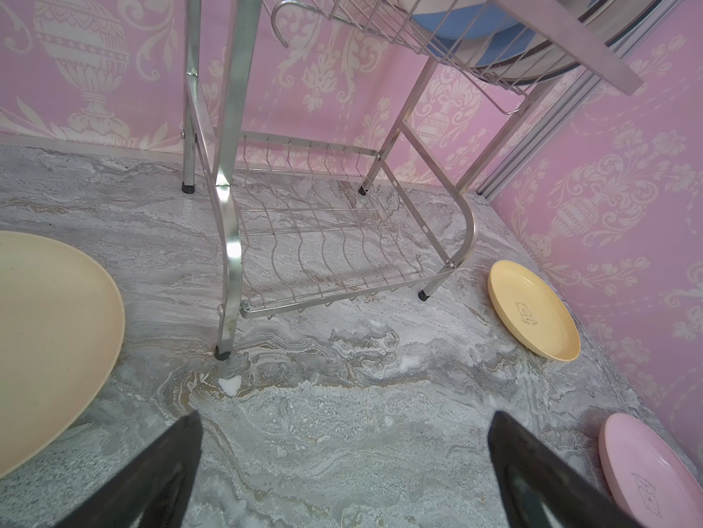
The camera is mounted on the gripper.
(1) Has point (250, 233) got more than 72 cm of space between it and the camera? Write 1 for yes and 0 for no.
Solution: 0
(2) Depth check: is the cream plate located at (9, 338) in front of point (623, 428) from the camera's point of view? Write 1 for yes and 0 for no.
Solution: 1
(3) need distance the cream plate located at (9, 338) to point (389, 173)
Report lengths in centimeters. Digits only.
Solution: 48.5
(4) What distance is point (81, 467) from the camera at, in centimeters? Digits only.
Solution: 21.7
